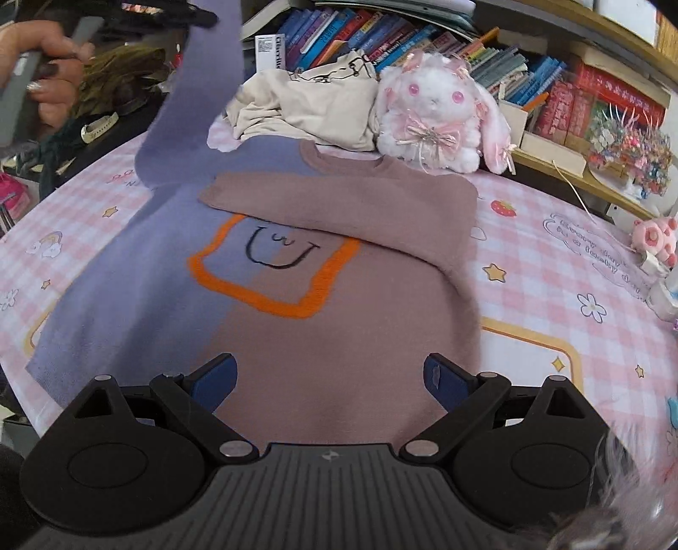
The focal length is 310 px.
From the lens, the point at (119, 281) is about 26.3 cm away.
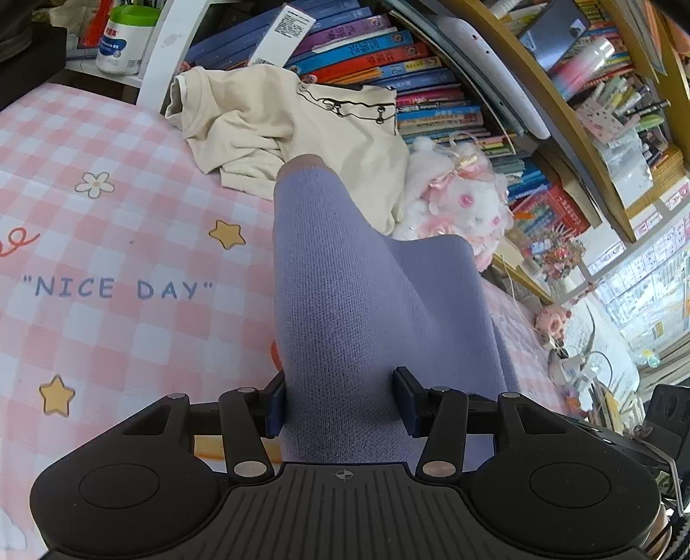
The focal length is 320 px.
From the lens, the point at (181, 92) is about 25.0 cm away.
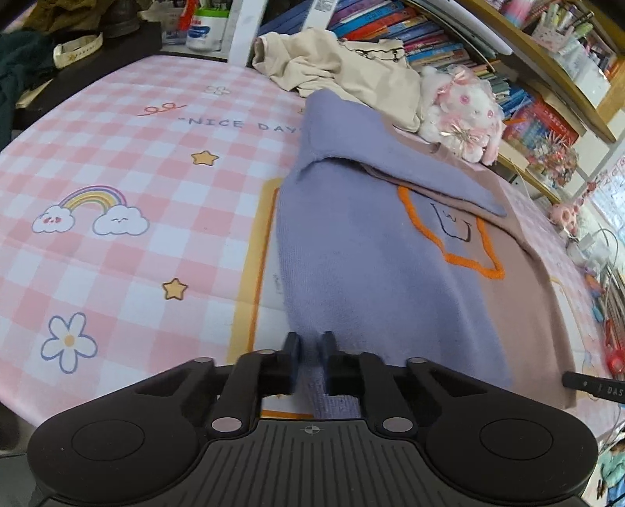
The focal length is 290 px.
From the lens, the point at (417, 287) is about 22.2 cm away.
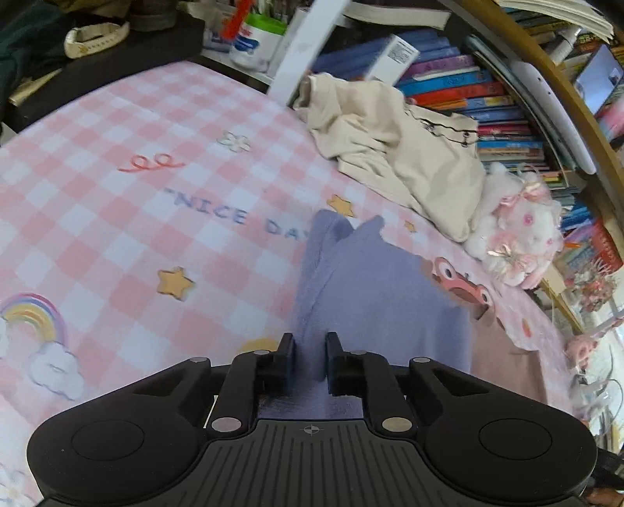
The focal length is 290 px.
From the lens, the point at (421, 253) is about 35.3 cm away.
